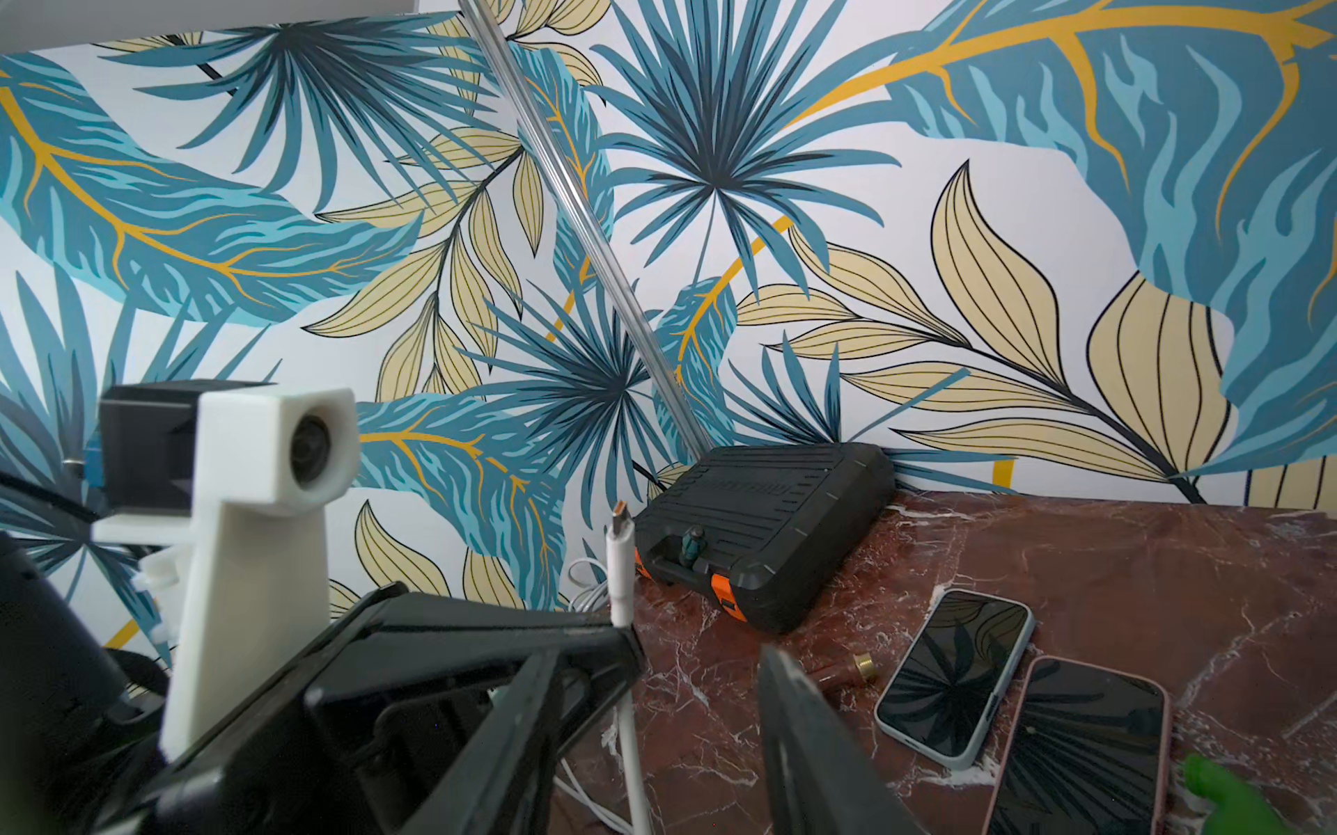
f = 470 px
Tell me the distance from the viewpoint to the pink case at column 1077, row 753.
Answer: The pink case at column 1077, row 753 sits about 304 mm away.
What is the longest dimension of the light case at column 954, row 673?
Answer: It's about 149 mm long.
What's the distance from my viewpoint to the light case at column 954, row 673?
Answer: 386 mm from the camera.
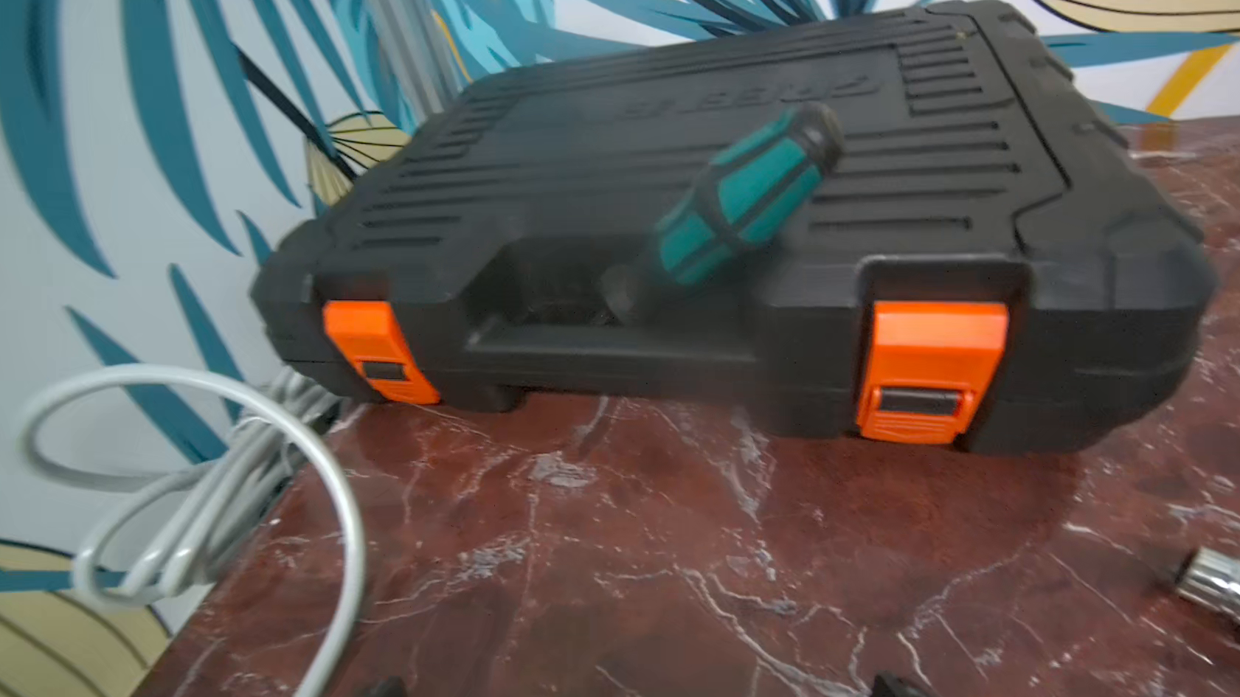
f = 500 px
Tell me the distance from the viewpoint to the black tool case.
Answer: The black tool case sits about 267 mm away.
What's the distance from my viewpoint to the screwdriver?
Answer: 151 mm from the camera.
